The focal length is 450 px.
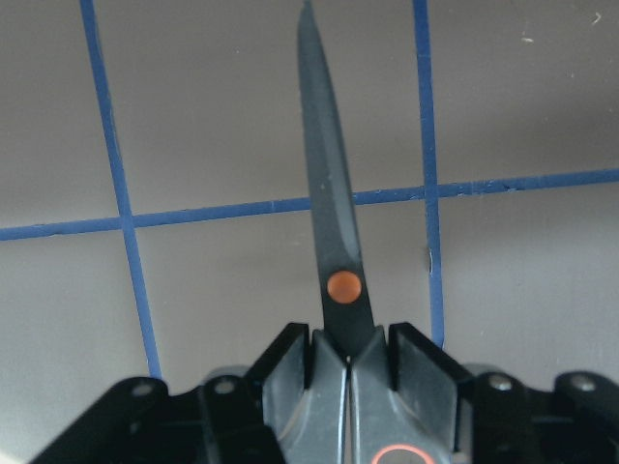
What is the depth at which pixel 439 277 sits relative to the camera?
354 mm

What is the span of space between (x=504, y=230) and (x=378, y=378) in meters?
0.245

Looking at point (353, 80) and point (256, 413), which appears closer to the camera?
point (256, 413)

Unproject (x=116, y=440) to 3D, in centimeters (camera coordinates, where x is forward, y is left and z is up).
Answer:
(8.8, 3.9, -4.1)

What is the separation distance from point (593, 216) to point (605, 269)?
1.73 inches

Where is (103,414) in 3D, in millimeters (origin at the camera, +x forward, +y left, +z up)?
(94, 44, -38)

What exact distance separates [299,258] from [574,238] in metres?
0.210

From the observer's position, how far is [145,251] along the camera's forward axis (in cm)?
35.9

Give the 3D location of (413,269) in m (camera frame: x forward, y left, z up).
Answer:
(0.353, -0.075, -0.030)

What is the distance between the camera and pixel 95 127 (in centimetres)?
34.1

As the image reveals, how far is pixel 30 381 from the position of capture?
0.387 metres

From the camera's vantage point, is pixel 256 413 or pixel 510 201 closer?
pixel 256 413

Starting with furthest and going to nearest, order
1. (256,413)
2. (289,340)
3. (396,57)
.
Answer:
1. (396,57)
2. (289,340)
3. (256,413)

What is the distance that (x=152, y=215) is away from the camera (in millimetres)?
353

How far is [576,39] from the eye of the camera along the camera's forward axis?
1.035 feet

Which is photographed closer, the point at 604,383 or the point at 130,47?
the point at 604,383

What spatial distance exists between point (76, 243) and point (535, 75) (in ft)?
1.212

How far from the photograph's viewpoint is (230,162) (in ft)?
1.124

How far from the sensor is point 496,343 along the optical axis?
36.3 cm

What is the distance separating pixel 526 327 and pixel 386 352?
0.874 feet

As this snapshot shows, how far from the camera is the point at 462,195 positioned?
340 mm

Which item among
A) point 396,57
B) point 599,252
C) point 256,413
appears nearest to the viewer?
point 256,413

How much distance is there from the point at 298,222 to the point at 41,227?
0.675 ft
